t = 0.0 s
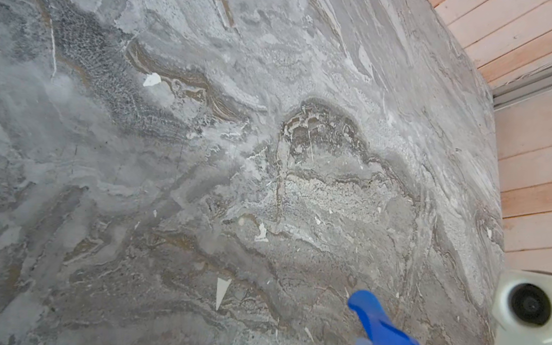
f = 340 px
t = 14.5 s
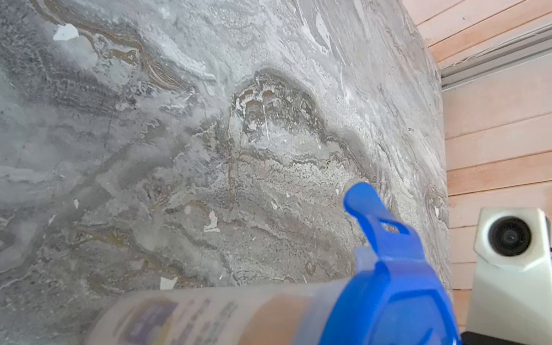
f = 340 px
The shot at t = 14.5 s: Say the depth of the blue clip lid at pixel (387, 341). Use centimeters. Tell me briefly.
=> Maybe 7.9 centimetres.
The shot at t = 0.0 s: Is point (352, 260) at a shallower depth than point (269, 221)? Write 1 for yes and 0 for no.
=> 0
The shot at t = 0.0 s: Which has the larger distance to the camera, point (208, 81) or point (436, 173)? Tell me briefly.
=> It would be point (436, 173).
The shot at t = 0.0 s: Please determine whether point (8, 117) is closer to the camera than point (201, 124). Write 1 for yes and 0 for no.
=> 1
